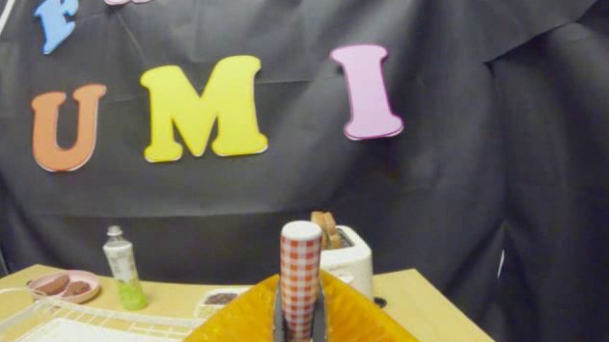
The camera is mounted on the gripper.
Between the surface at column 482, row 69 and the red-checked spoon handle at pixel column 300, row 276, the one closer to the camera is the red-checked spoon handle at pixel column 300, row 276.
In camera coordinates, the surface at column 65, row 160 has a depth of 741 mm.
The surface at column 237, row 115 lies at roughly 809 mm from the camera.
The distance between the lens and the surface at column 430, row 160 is 840 mm.
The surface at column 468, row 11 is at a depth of 813 mm.
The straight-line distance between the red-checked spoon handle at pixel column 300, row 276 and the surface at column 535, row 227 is 864 mm.
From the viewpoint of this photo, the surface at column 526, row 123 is 692 mm away.
